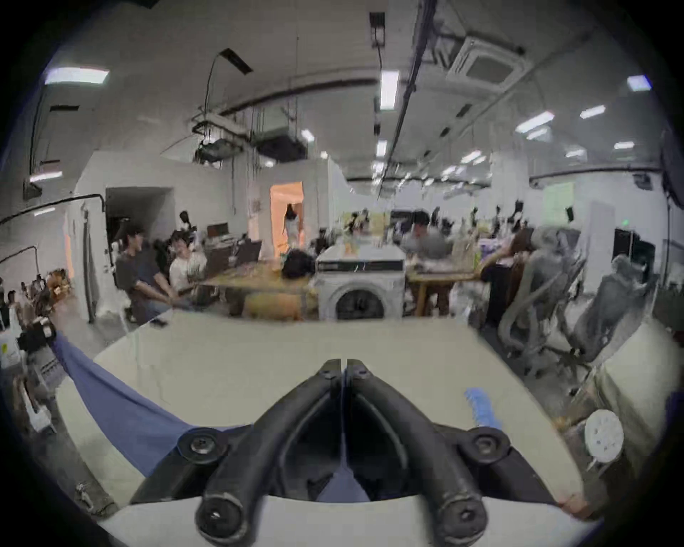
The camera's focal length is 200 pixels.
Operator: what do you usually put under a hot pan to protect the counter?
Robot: A trivet
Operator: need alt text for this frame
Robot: Fisheye view past a black gripper over a pale tabletop, with people and desks in a busy open workspace behind.
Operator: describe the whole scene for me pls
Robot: A black two-fingered gripper points out over a pale tabletop with blue fabric on the left and a small blue item on the right. Behind it is a white front-loading washing machine, with people at desks on both sides. The room is a large open workspace with exposed ducts and ceiling lights.
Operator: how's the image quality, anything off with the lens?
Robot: It's a soft, slightly blurry fisheye view with strong barrel distortion and dark corners.
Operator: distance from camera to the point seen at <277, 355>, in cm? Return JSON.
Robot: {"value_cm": 87.1}
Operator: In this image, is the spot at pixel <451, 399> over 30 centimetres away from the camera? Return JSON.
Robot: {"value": true}
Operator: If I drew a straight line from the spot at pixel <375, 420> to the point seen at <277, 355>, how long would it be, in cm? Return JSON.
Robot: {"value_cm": 92.8}
